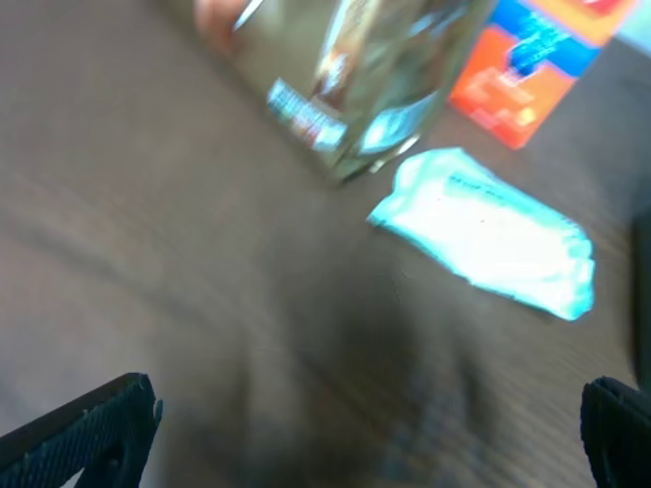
(1) Quick one: is the light blue packet under 8cm wide?
Solution: yes
(2) What's the real length of the light blue packet, longest dimension, in cm?
Solution: around 13.2cm
(3) Which sits in front relative to the camera, the orange box or the light blue packet?
Solution: the light blue packet
